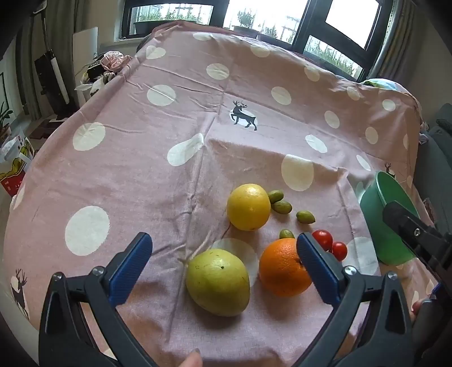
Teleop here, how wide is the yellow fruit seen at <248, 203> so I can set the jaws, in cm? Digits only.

4.9

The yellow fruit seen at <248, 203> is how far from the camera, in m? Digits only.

0.180

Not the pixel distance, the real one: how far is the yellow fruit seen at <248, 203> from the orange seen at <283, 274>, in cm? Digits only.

8.1

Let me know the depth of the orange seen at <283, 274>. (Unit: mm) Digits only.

135

